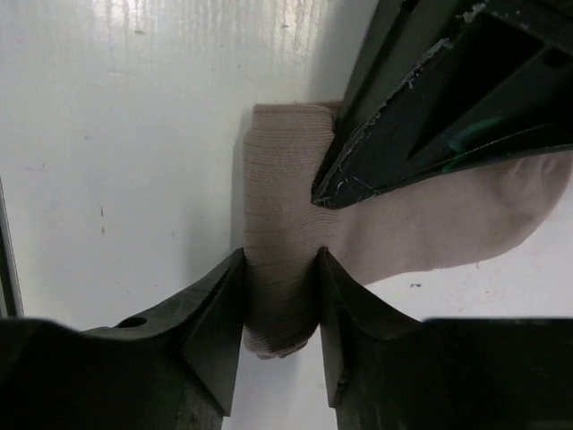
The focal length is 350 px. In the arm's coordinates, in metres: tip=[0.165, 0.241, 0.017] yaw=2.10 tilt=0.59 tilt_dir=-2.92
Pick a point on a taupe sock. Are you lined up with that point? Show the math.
Taupe sock: at (470, 215)
Spot straight below the gripper: (281, 256)
Error right in the picture ≈ 0.091 m
Error up in the picture ≈ 0.011 m
Picture right, in the arm's axes = (cos(yaw), sin(yaw)) = (cos(2.10), sin(2.10)) = (-0.505, 0.863)
Picture up, in the arm's axes = (-sin(yaw), cos(yaw)) = (-0.863, -0.505)
Move = error right × picture right + error up × picture up = 0.091 × (-0.505, 0.863) + 0.011 × (-0.863, -0.505) = (-0.055, 0.073) m
New position = tip + move = (0.165, 0.241) + (-0.055, 0.073) = (0.110, 0.314) m
Length of the move = √((-0.055)² + 0.073²) = 0.091 m
Lined up (within 0.02 m)? 0.091 ≥ 0.02, so no
